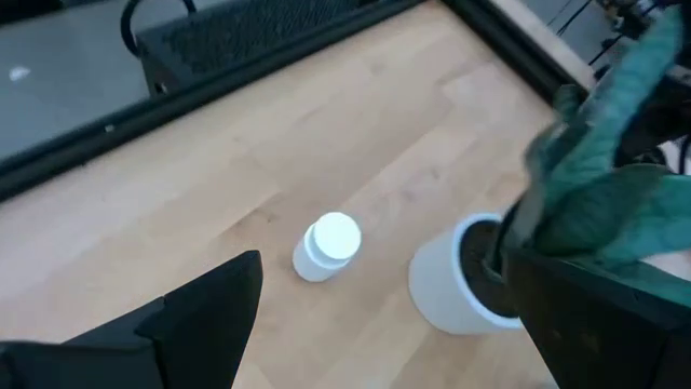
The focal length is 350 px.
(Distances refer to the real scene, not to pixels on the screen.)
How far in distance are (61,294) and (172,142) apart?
144mm

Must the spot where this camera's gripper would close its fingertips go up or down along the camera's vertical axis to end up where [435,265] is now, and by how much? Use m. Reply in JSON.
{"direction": "down", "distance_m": 0.038}

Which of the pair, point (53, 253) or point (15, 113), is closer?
point (53, 253)

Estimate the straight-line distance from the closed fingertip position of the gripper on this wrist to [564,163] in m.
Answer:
0.162

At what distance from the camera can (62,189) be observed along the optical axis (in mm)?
268

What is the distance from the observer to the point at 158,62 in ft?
2.191

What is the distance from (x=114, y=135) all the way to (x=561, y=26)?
292.2 centimetres

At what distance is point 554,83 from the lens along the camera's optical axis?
0.529 m

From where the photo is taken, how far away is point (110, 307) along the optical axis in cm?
24.9

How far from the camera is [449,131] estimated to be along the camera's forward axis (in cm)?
43.9

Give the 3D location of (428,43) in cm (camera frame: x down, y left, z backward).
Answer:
(-22.0, -11.3, -49.6)

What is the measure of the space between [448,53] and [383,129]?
19.4 centimetres

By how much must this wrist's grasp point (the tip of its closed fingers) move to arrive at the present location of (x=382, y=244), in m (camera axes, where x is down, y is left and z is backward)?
(0.027, -0.023, -0.233)

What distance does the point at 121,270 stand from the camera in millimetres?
260

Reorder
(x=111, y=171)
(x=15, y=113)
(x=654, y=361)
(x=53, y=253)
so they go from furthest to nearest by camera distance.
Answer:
(x=15, y=113) > (x=111, y=171) > (x=53, y=253) > (x=654, y=361)

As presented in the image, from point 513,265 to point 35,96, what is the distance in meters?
1.525

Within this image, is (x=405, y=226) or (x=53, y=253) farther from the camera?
(x=405, y=226)

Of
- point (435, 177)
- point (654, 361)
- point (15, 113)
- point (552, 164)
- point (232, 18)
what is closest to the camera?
point (654, 361)

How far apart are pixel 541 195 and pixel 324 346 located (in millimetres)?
199

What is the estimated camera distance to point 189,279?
0.895 feet

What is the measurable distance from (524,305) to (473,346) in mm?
269

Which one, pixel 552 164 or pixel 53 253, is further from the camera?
pixel 53 253

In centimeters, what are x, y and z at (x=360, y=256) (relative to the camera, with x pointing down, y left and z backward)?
(5.5, -1.1, -32.9)

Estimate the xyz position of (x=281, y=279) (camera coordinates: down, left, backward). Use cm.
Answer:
(6.9, 5.7, -29.7)

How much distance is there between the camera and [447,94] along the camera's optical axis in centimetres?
46.6

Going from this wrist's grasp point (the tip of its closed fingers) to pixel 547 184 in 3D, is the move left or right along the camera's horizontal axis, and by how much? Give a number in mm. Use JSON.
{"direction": "right", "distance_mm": 114}

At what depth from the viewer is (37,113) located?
111.0 cm
